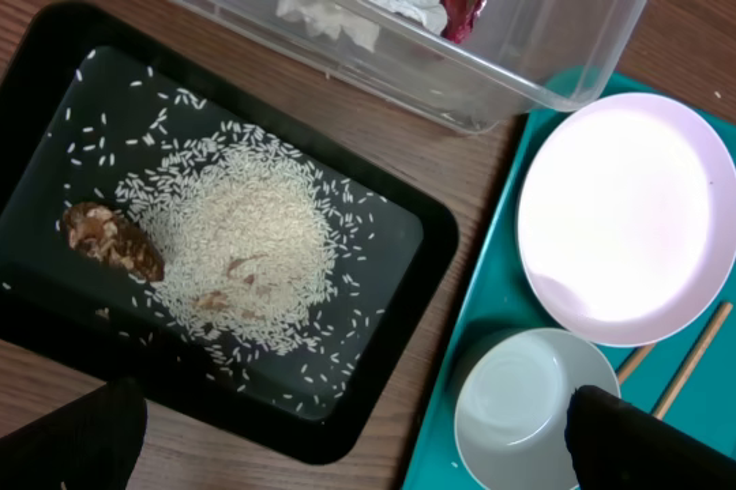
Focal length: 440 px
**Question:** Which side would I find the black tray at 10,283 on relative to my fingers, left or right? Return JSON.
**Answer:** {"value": "left"}

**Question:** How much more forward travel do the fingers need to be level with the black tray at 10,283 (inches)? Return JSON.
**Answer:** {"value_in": 6.4}

